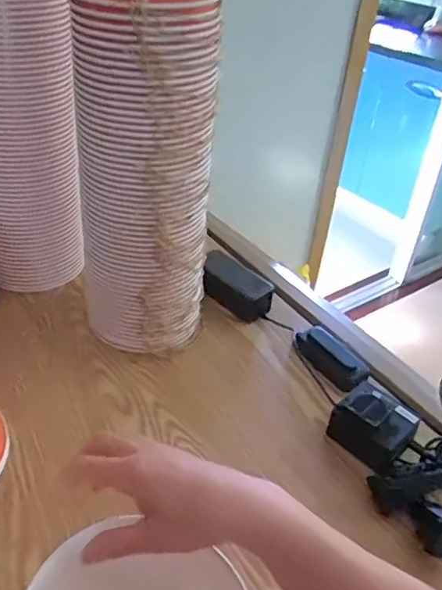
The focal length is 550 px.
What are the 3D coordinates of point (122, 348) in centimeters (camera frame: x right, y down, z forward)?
(-13.8, 7.4, 76.0)

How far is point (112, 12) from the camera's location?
502mm

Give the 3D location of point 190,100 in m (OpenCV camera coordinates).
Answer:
(-0.033, -0.206, 0.565)

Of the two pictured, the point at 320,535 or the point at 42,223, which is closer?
the point at 320,535

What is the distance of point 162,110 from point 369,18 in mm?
1030

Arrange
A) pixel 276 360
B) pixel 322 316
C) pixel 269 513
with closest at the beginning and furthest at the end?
pixel 269 513 < pixel 276 360 < pixel 322 316

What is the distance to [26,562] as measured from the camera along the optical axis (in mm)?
543

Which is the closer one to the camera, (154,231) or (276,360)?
(154,231)

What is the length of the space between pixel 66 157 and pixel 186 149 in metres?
0.24

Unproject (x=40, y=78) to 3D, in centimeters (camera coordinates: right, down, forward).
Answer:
(-23.8, -28.5, 68.4)

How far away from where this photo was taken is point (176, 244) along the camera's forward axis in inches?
26.42

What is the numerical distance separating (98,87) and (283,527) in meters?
0.46

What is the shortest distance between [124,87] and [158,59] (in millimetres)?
52

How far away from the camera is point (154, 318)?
0.73 meters

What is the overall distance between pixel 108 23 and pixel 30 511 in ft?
1.67

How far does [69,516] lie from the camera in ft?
1.89

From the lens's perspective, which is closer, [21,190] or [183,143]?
[183,143]

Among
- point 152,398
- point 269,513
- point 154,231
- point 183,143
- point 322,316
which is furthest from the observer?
point 322,316

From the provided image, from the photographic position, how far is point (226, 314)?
85.8cm

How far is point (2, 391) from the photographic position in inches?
26.99

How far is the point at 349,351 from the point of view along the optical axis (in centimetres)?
79.2

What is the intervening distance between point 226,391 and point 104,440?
0.35m

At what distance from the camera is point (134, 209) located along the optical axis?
0.65 metres
